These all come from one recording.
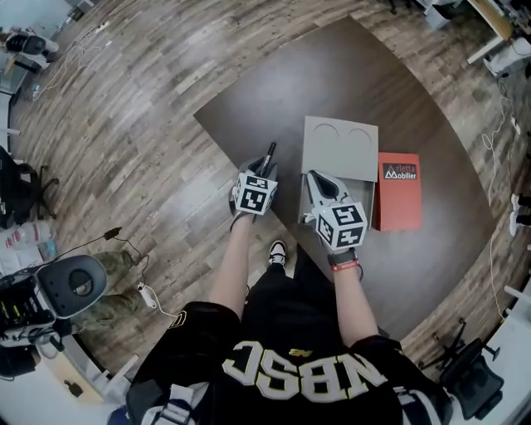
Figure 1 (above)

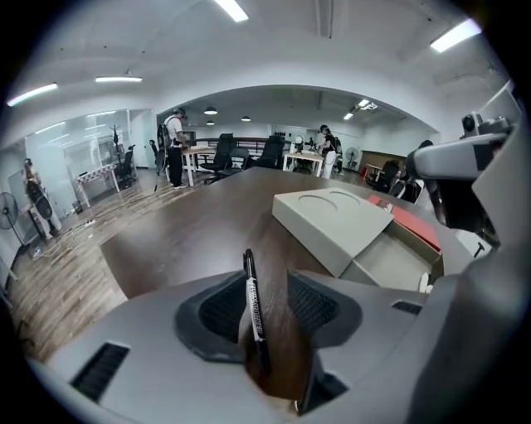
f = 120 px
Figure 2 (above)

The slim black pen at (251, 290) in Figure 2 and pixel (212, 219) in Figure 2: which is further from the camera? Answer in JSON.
{"result": "pixel (212, 219) in Figure 2"}
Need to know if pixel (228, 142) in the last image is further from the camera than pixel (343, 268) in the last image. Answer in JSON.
{"result": true}
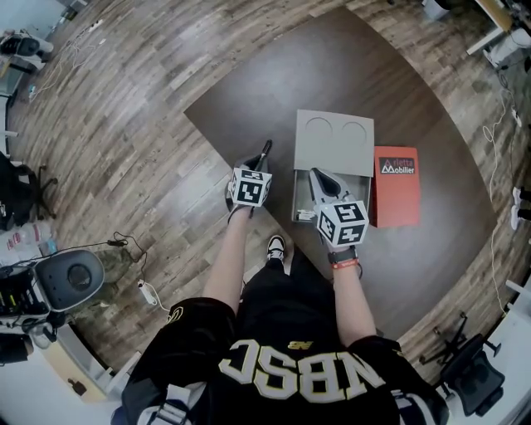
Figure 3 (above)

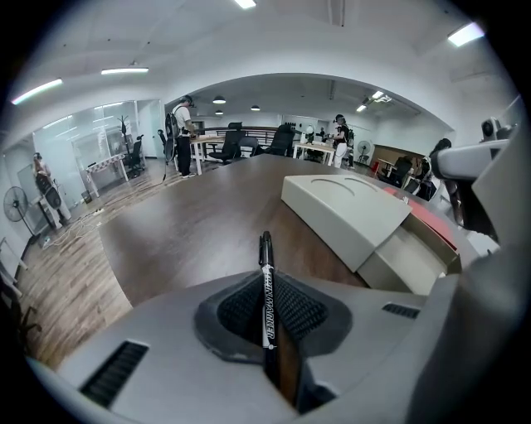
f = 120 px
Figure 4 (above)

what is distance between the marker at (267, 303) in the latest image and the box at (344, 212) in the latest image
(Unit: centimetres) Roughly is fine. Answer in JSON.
{"result_cm": 13}
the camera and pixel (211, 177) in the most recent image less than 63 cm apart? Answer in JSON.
{"result": true}
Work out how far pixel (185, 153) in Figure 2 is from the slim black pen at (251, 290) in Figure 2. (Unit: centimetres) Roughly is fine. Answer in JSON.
{"result_cm": 264}
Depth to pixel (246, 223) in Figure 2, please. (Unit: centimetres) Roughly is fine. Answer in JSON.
{"result_cm": 24}
